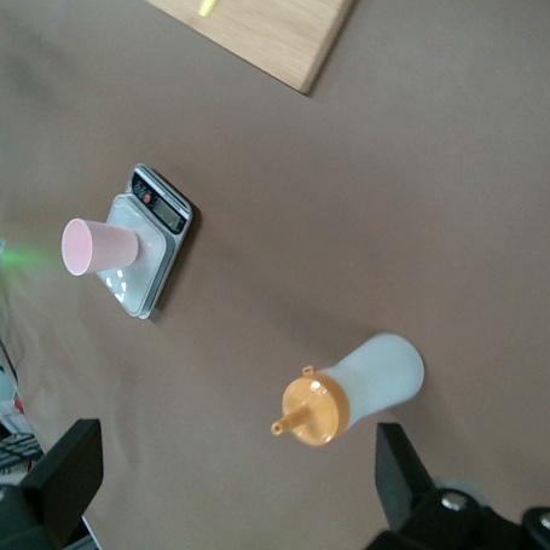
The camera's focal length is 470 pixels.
<question>How far away does the orange cap at (314, 404) sit from the point where this was shot in m?</question>
<answer>0.362</answer>
<question>Sideways, where's the orange cap at (314, 404) compared to the fingertips in m?</question>
<answer>0.044 right</answer>
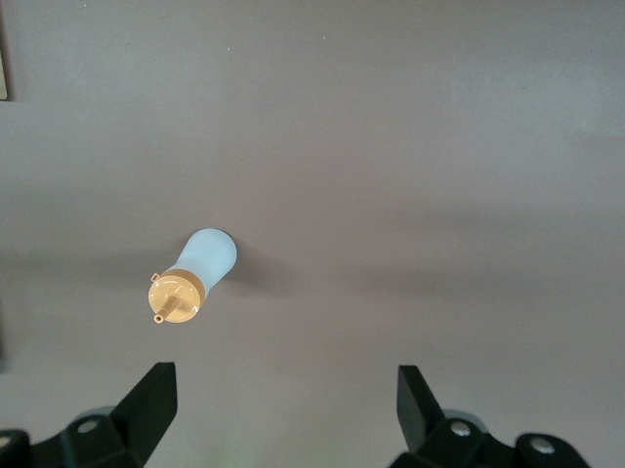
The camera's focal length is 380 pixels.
<question>How far away does the bottle at (179, 292) sit from the point where this was shot in m?</question>
<answer>0.380</answer>
<question>Sideways, where's the bottle at (179, 292) compared to the fingertips in m?</question>
<answer>0.124 left</answer>
